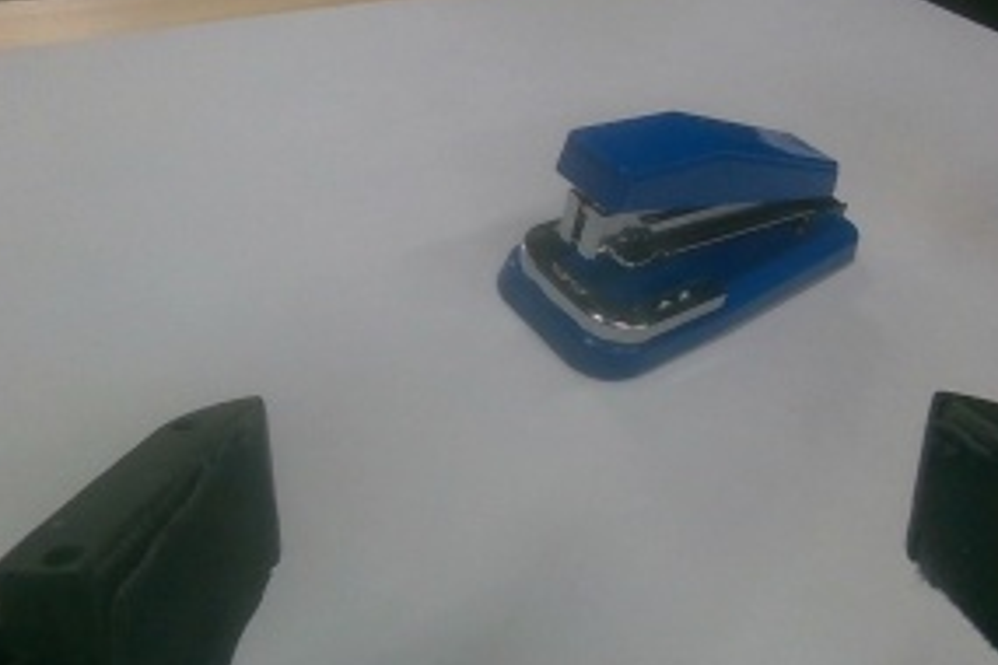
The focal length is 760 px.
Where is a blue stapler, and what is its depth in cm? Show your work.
Pixel: (702, 225)
Edge pixels: (508, 304), (810, 147)
Apparent size = sqrt((810 - 508)^2 + (304 - 147)^2) = 340 px
Actual size: about 11.1 cm
Distance from the camera = focal length * actual size / apparent size = 760 * 11.1 / 340 = 24.8 cm
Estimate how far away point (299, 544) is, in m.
0.17
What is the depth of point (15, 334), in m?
0.20
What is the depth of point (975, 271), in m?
0.29
